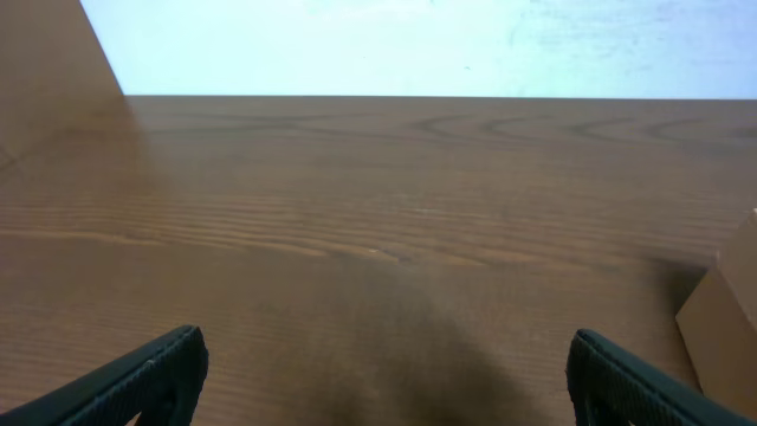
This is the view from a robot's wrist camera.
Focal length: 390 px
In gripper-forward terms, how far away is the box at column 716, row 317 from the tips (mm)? About 105 mm
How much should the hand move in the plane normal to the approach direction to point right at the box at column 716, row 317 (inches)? 7.8 in right, 3.2 in down
